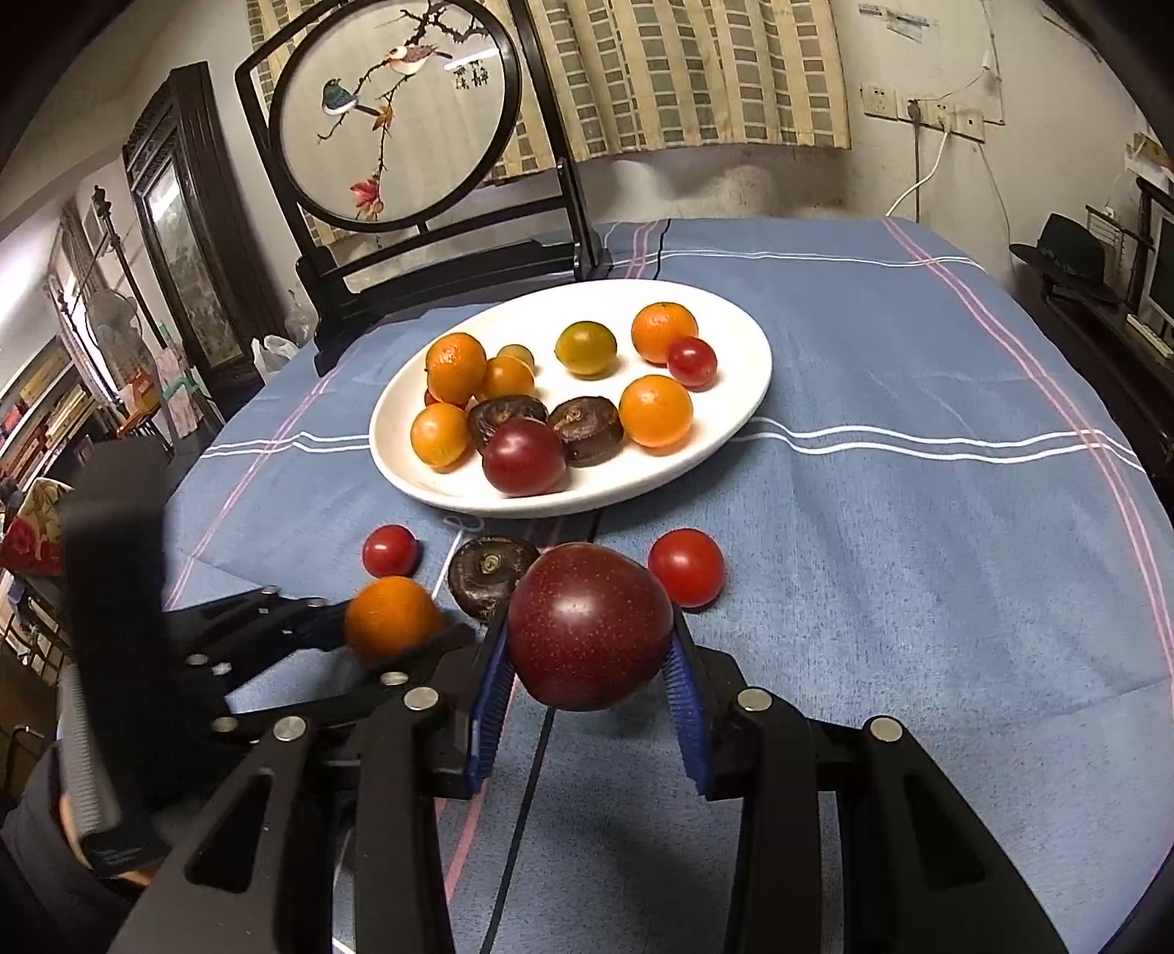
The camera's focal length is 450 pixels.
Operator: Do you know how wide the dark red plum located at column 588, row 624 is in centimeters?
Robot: Approx. 3.9 cm.
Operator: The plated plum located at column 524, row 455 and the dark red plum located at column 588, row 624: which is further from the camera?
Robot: The plated plum.
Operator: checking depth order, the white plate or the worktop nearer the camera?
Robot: The worktop.
